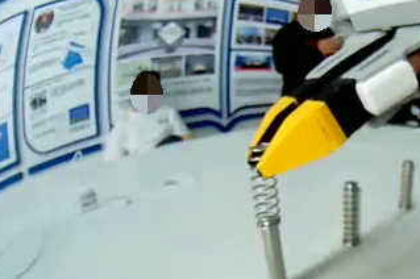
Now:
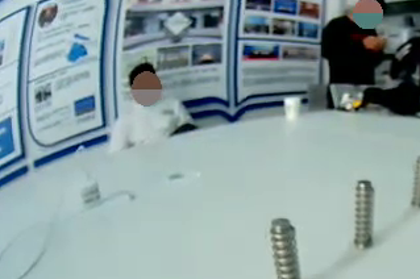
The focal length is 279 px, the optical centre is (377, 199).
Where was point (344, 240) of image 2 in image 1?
[332, 239]
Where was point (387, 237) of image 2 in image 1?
[375, 237]
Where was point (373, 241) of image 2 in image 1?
[360, 240]
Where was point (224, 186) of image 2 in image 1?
[217, 191]
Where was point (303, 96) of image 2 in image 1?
hidden
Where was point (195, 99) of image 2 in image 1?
[188, 109]
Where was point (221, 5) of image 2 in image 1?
[214, 16]
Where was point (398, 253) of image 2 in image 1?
[384, 251]
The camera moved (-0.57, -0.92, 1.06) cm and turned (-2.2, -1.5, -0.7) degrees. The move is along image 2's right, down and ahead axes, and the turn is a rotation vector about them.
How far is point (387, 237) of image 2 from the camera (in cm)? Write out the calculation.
In image 1: (375, 237)
Lens distortion: small
Corrected for the turn = (375, 237) rotated by (2.2, 1.5, 0.7) degrees = (382, 226)
Parallax in y = 226 - 237 = -11 px
Pixels from centre = 226 - 199 = 27 px
Depth = (focal length * move down - pixels from centre * move ahead) / parallax = (279 * (-0.92) - 27 * 1.06) / (-11) = (-256.68 - 28.62) / (-11) = -285.3 / (-11) = 25.9 cm
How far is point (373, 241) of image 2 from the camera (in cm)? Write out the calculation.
In image 1: (360, 240)
Lens distortion: small
Corrected for the turn = (360, 240) rotated by (2.2, 1.5, 0.7) degrees = (367, 229)
Parallax in y = 229 - 241 = -12 px
Pixels from centre = 229 - 199 = 30 px
Depth = (focal length * move down - pixels from centre * move ahead) / parallax = (279 * (-0.92) - 30 * 1.06) / (-12) = (-256.68 - 31.8) / (-12) = -288.48 / (-12) = 24.0 cm
